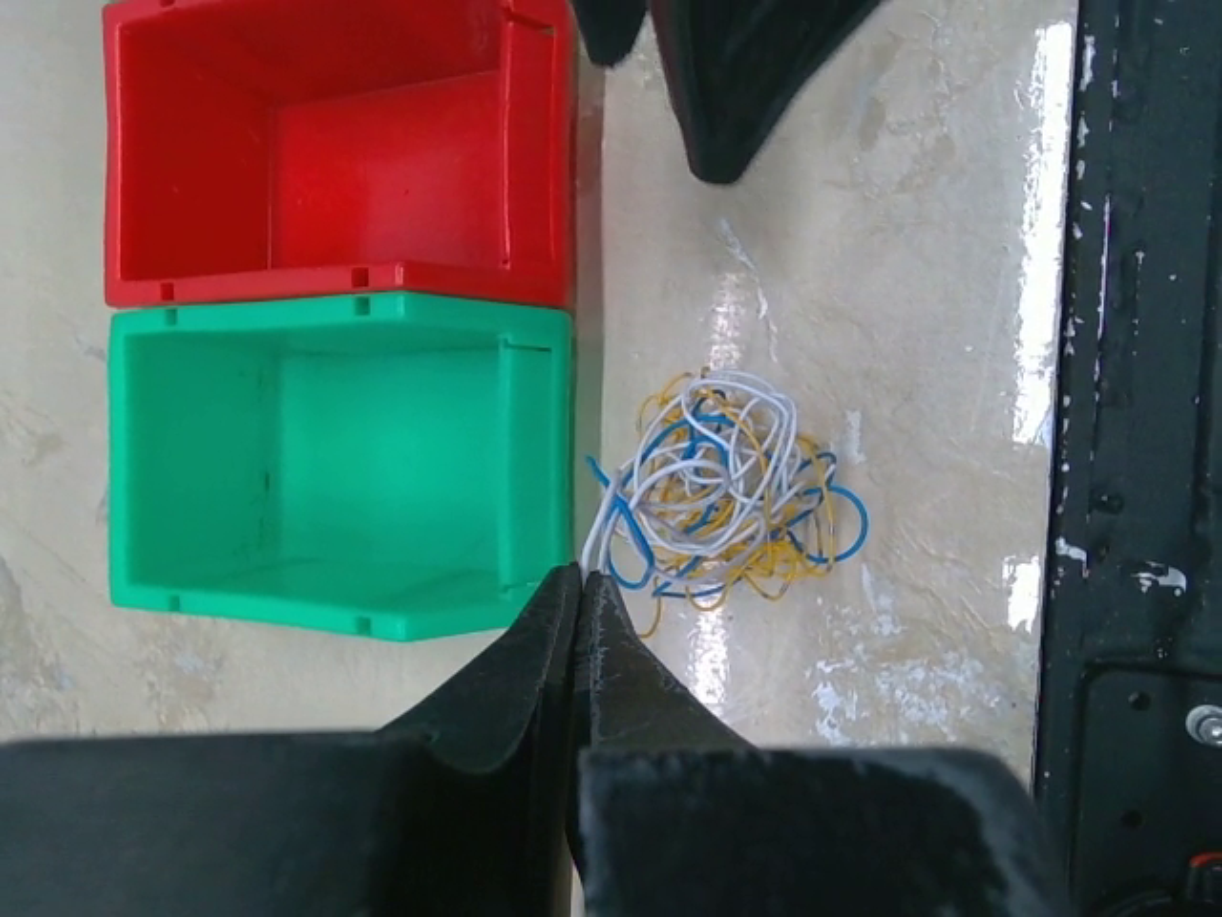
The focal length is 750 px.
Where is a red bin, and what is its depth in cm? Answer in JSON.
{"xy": [312, 148], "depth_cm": 35.2}
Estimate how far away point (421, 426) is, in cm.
33.8
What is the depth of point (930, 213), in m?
0.271
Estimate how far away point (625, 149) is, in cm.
30.7
